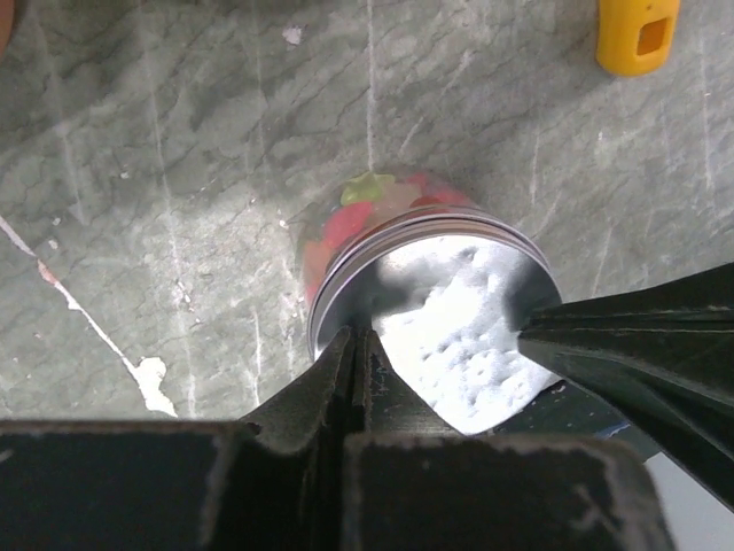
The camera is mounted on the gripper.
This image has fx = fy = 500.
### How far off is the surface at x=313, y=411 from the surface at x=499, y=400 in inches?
4.2 inches.

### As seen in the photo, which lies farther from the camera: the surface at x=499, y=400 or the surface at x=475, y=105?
The surface at x=475, y=105.

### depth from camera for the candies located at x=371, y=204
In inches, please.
6.7 inches.

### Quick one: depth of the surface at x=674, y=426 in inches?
4.9 inches.

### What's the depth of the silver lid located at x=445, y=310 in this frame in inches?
6.0 inches.

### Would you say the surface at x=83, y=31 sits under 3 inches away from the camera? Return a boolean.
False

